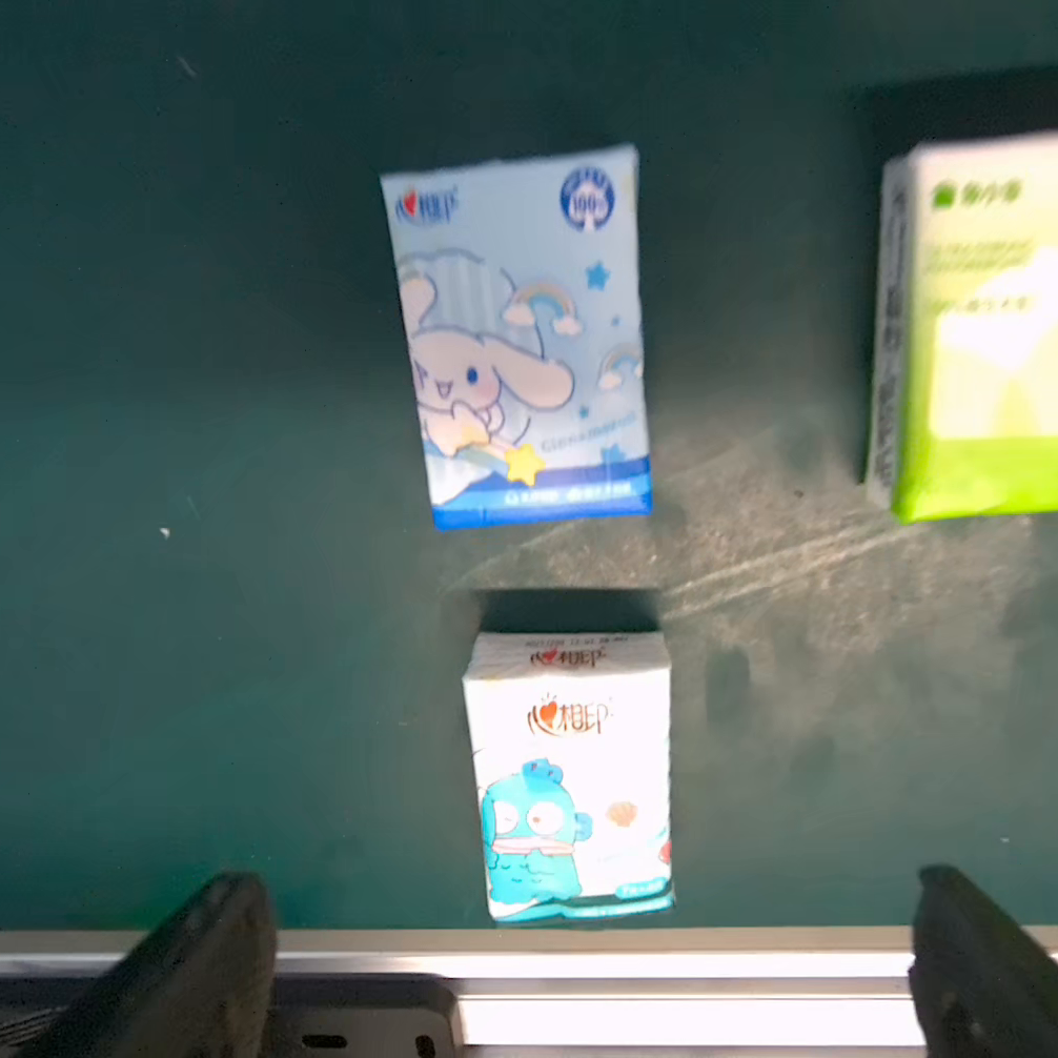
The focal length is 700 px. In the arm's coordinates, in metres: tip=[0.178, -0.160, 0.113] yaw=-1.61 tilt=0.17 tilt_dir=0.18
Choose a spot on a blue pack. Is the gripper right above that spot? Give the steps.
Blue pack: pixel (516, 240)
Spot straight below the gripper: (605, 549)
Gap right in the picture ≈ -0.018 m
Gap up in the picture ≈ 0.076 m
Picture right, in the arm's axes = (cos(yaw), sin(yaw)) = (cos(-1.61), sin(-1.61)) = (-0.039, -0.999)
Picture up, in the arm's axes = (-sin(yaw), cos(yaw)) = (0.999, -0.039)
Move = gap right × picture right + gap up × picture up = -0.018 × (-0.039, -0.999) + 0.076 × (0.999, -0.039) = (0.077, 0.015) m
Goal = tip + move = (0.178, -0.160) + (0.077, 0.015) = (0.255, -0.145) m
Length of the move = √(0.077² + 0.015²) = 0.078 m
Lined up (within 0.02 m)? 0.078 ≥ 0.02, so no
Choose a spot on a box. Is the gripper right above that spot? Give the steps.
Box: pixel (1029, 236)
Spot straight below the gripper: (605, 549)
Gap right in the picture ≈ 0.085 m
Gap up in the picture ≈ 0.076 m
Picture right, in the arm's axes = (cos(yaw), sin(yaw)) = (cos(-1.61), sin(-1.61)) = (-0.039, -0.999)
Picture up, in the arm's axes = (-sin(yaw), cos(yaw)) = (0.999, -0.039)
Move = gap right × picture right + gap up × picture up = 0.085 × (-0.039, -0.999) + 0.076 × (0.999, -0.039) = (0.073, -0.088) m
Goal = tip + move = (0.178, -0.160) + (0.073, -0.088) = (0.251, -0.248) m
Length of the move = √(0.073² + (-0.088)²) = 0.114 m
Lined up (within 0.02 m)? 0.114 ≥ 0.02, so no
